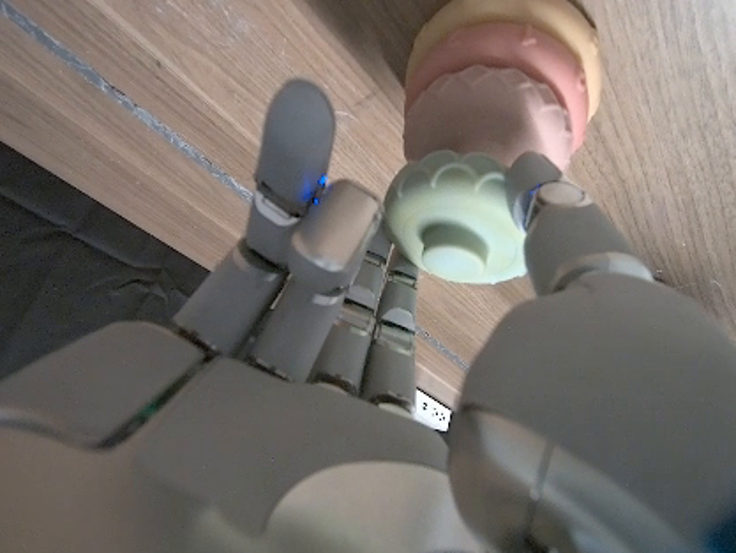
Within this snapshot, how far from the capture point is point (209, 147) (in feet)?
1.089

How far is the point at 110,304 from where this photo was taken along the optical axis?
1.678 ft

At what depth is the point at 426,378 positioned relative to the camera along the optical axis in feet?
2.395

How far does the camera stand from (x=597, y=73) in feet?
0.562

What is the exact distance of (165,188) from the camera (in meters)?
0.421

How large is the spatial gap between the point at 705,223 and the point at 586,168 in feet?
0.259

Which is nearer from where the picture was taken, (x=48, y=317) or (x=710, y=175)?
(x=710, y=175)

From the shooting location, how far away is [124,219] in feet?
1.734

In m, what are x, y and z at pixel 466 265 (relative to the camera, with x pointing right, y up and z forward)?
(0.035, 0.003, 0.140)

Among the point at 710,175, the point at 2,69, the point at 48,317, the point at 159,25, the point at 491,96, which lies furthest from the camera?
the point at 48,317

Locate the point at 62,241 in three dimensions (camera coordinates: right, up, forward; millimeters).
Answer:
(-373, 39, 482)

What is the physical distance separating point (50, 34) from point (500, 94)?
1.036 feet

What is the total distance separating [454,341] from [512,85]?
0.406m

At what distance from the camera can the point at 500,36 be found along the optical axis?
0.157 meters

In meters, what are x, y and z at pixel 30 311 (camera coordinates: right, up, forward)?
(-0.391, -0.038, 0.454)

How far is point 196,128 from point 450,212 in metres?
0.263

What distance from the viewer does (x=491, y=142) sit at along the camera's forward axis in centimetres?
15.6

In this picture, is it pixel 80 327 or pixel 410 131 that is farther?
pixel 80 327

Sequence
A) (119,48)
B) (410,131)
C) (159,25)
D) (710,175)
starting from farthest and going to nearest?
(119,48) > (159,25) > (710,175) > (410,131)

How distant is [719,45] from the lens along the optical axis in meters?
0.161

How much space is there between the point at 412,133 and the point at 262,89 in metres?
0.133

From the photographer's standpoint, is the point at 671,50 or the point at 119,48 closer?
the point at 671,50

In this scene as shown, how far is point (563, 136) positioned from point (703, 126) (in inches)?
3.44
